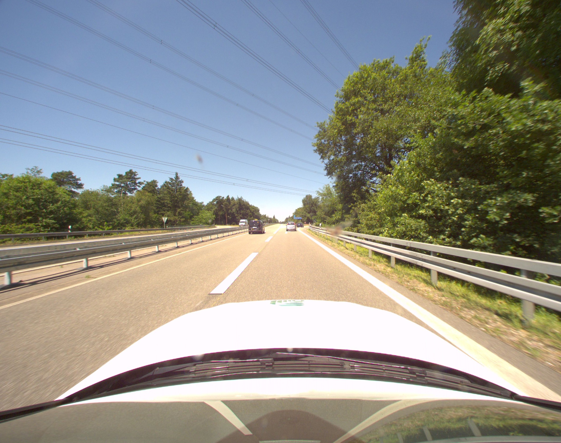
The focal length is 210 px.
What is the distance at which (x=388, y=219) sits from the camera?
936 cm

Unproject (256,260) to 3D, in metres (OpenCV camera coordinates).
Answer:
(-1.11, 1.61, 8.40)

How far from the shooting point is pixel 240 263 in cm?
781

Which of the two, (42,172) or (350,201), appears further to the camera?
(42,172)

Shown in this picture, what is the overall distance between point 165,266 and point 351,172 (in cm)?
1912

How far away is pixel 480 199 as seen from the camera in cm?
573

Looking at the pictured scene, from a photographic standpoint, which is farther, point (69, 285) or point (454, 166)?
point (454, 166)

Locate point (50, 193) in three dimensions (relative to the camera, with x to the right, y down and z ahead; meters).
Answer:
(-41.15, -4.64, 36.99)

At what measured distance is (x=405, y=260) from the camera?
5879 millimetres

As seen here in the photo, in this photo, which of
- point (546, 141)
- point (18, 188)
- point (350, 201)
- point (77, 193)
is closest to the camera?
point (546, 141)

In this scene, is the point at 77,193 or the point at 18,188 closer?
the point at 18,188

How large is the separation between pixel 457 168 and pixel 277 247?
879 cm

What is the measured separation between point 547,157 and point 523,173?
45 centimetres

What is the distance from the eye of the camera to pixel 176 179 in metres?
66.6

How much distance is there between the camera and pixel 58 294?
4.66 metres

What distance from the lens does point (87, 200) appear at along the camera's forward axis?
4585 centimetres

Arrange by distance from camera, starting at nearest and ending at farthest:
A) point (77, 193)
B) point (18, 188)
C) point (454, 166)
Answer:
point (454, 166) → point (18, 188) → point (77, 193)

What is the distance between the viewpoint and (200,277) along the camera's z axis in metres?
5.93

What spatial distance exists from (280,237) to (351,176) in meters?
10.5

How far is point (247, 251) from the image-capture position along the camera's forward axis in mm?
11150

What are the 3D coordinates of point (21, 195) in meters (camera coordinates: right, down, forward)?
(-40.81, -3.76, 32.55)

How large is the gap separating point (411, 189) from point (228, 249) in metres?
9.61

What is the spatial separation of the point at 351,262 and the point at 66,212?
48.7 metres
